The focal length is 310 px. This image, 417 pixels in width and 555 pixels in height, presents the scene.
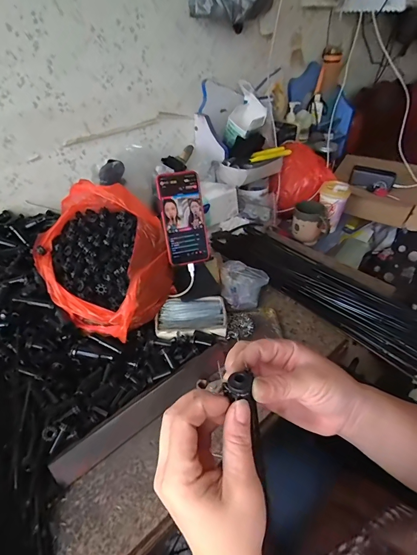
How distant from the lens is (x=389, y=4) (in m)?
0.956

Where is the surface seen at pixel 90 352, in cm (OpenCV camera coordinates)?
(-18.7, 12.0, 50.0)

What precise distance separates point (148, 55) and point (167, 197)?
1.493 feet

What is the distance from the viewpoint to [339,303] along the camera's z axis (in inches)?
23.91

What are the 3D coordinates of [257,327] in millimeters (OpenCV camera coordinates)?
(93, 95, 600)

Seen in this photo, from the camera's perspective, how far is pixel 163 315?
597 mm

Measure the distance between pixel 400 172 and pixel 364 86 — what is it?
52.4 centimetres

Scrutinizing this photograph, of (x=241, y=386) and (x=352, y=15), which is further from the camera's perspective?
(x=352, y=15)

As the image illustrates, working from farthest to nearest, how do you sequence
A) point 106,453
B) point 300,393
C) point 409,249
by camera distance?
point 409,249
point 106,453
point 300,393

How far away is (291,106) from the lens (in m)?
1.121

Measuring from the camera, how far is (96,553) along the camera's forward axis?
349mm

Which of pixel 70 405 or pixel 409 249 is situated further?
pixel 409 249

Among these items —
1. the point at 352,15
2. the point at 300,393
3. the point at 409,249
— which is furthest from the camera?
the point at 409,249

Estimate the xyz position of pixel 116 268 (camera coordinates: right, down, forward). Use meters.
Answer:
(-0.162, -0.015, 0.555)

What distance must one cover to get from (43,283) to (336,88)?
52.57 inches

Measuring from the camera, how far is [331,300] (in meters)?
0.616

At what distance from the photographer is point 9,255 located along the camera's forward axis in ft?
2.069

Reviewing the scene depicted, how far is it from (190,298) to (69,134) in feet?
1.591

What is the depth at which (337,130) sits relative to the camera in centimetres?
130.9

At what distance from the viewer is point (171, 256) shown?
1.896ft

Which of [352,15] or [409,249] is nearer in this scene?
[352,15]

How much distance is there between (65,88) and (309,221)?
0.663m

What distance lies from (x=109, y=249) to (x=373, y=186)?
2.835 feet
